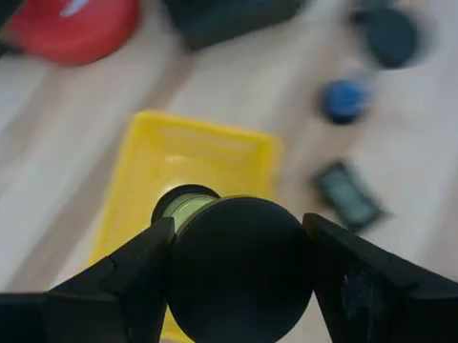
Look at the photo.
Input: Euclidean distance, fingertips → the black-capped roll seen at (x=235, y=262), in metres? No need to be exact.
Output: It's 0.02 metres.
